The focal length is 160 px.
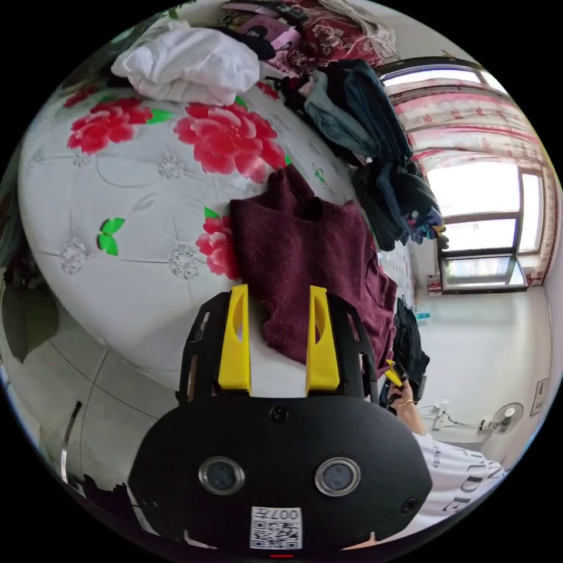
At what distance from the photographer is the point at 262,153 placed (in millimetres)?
256

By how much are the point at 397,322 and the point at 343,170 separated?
973 mm

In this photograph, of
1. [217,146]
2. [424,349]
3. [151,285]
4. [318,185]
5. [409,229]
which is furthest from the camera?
[424,349]

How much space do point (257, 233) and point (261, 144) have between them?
20.7cm

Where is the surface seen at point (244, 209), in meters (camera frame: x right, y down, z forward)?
(-0.054, -0.108, 0.213)

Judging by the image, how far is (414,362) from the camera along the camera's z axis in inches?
33.33

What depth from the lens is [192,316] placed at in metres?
0.172

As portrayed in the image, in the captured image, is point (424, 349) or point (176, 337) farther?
point (424, 349)

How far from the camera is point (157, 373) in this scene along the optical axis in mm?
135

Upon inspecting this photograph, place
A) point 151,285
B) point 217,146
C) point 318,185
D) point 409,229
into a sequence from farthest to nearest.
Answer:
1. point 409,229
2. point 318,185
3. point 217,146
4. point 151,285

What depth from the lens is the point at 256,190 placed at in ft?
0.816

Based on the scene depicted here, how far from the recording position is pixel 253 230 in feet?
0.726

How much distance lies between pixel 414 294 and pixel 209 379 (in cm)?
295.3

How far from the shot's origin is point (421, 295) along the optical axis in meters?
2.131

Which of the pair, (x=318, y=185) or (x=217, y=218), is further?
(x=318, y=185)

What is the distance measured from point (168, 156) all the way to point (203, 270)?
0.567 feet

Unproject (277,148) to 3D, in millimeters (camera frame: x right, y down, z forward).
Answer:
(-12, -297, 283)

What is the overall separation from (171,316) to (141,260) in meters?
0.070

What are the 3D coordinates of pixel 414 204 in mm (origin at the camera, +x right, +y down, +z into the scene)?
(487, -305, 453)

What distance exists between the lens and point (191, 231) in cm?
17.8

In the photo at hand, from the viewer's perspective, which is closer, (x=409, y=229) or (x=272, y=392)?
(x=272, y=392)

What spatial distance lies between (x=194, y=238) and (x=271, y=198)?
148 mm

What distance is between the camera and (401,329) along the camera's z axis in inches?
37.85
